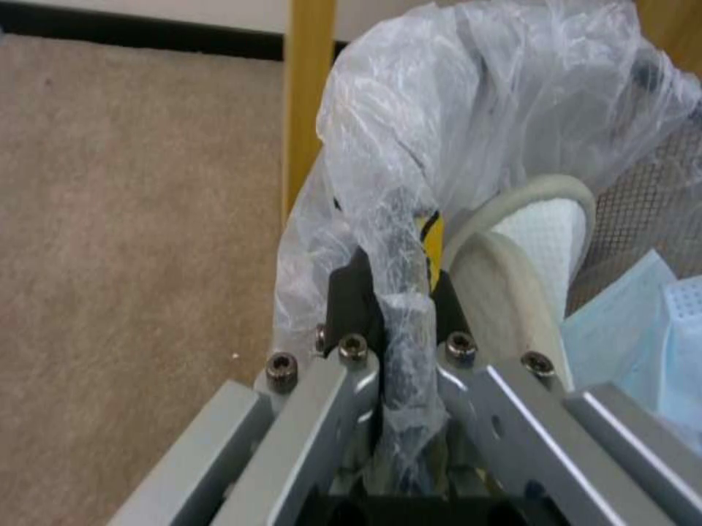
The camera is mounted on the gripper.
What's the depth to the point at (534,440)?
=> Roughly 7.1 centimeters
The point at (158,64): more than 200 centimeters from the lens or not?
=> No
The point at (158,64) and the point at (370,412): distance?
=> Roughly 78.0 centimeters
Give me the range from the camera to the point at (393,109).
=> Roughly 12.0 centimeters
depth from camera for the point at (502,90)
=> Roughly 15.1 centimeters
